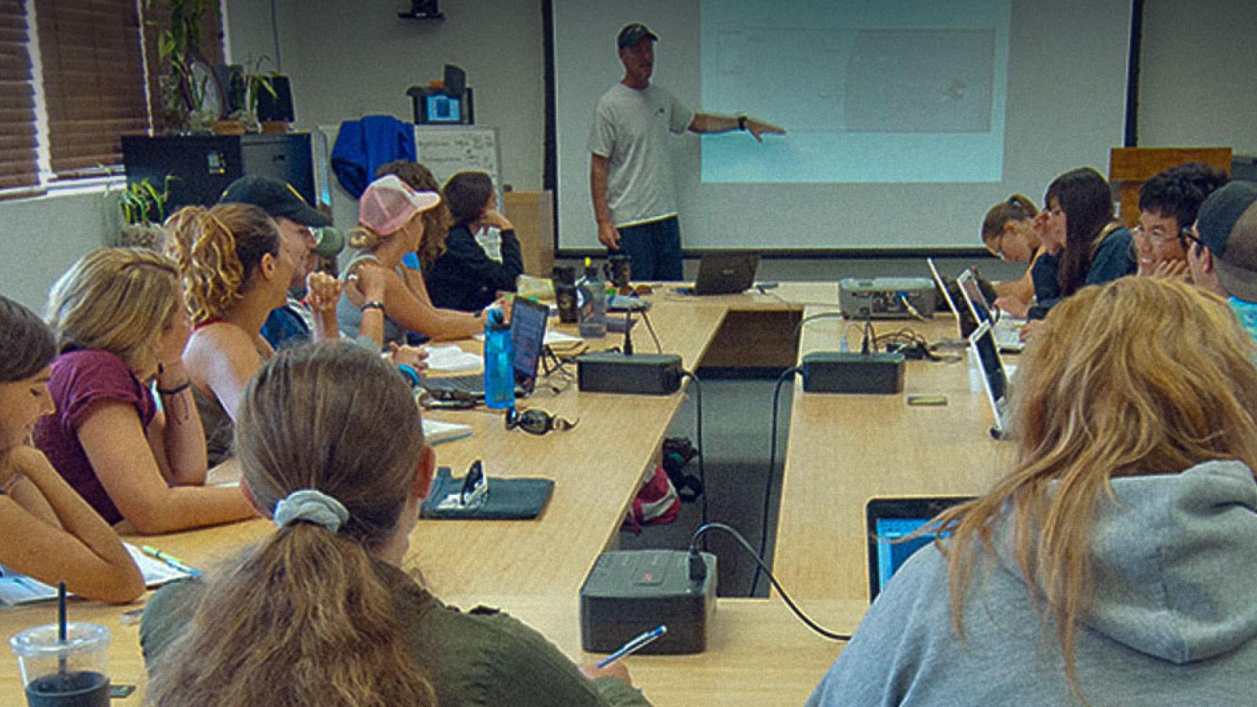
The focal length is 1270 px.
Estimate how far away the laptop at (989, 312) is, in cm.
365.6
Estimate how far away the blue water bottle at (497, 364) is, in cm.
314.1
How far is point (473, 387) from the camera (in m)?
3.324
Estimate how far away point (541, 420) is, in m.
2.967
